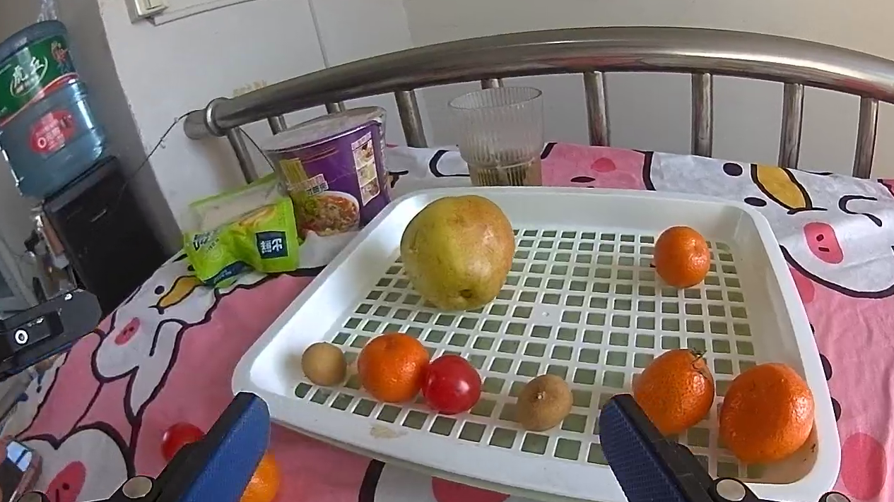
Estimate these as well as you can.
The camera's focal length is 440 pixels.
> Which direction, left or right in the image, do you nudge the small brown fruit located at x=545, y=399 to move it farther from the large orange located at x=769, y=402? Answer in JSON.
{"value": "left"}
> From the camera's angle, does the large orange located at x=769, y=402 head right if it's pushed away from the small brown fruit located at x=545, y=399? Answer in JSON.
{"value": "yes"}
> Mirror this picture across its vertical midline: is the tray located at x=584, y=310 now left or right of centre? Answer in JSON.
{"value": "left"}
